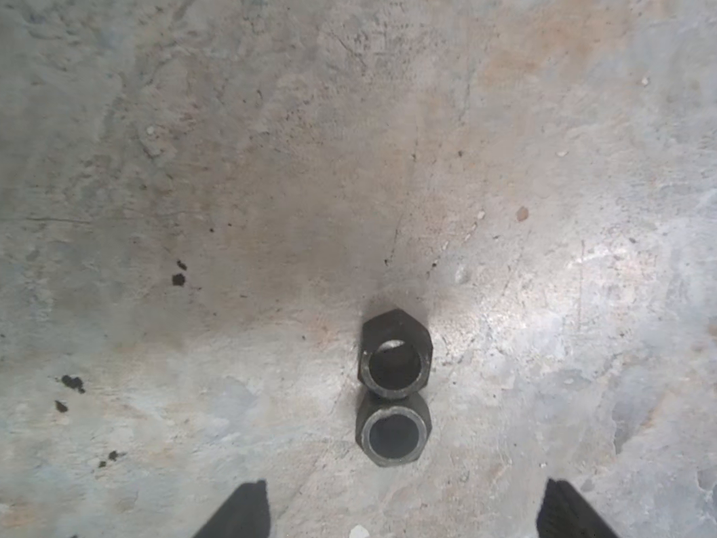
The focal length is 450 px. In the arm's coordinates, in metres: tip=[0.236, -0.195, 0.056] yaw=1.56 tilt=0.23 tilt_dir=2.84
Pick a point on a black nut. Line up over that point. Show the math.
Black nut: pixel (397, 340)
Spot straight below the gripper: (391, 388)
Offset right in the image ~ 0.002 m
Offset up in the image ~ 0.013 m
Image right, in the arm's axes = (cos(yaw), sin(yaw)) = (cos(1.56), sin(1.56)) = (0.011, 1.000)
Image up, in the arm's axes = (-sin(yaw), cos(yaw)) = (-1.000, 0.011)
Move = offset right * image right + offset up * image up = 0.002 * (0.011, 1.000) + 0.013 * (-1.000, 0.011) = (-0.013, 0.002) m
Target = tip + move = (0.236, -0.195) + (-0.013, 0.002) = (0.223, -0.193) m
Distance to move = sqrt((-0.013)**2 + 0.002**2) = 0.013 m
Lined up before the move (within 0.02 m)? 0.013 < 0.02, so yes
